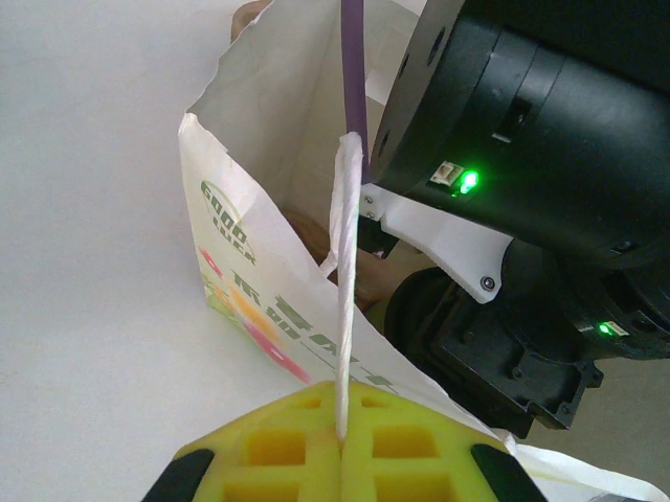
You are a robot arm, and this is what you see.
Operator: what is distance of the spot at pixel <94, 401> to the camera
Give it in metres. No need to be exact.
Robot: It's 0.32 m away.
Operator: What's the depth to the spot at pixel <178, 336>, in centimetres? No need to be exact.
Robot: It's 35 cm away.
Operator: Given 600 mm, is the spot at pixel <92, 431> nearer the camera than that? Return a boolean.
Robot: true
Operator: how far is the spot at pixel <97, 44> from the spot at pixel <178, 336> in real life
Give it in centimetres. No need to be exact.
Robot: Around 34 cm, point to point.
